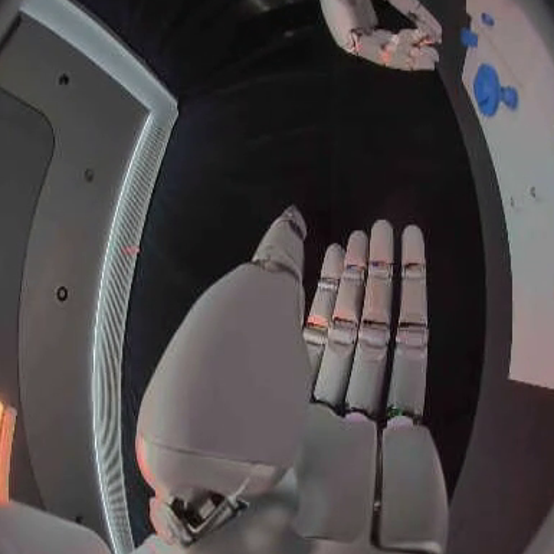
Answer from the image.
Input: depth of the point at (x=161, y=171)
Report lengths in centimetres. Round it. Digits only.
Output: 108
Input: Check which of the point at (x=308, y=196) and the point at (x=258, y=151) is farther from the camera.
Output: point at (x=258, y=151)
Input: Measure how far the point at (x=258, y=151) and the point at (x=278, y=141) are from each other. Report lengths in centimetres. Round it. Digits only.
Output: 9
Input: Is the point at (x=442, y=271) less than 30 cm away from where the picture was taken?
Output: No.
Input: From this vantage point, how far off is the point at (x=278, y=141)? Report lengths in centimetres. Round it. Digits only.
Output: 74
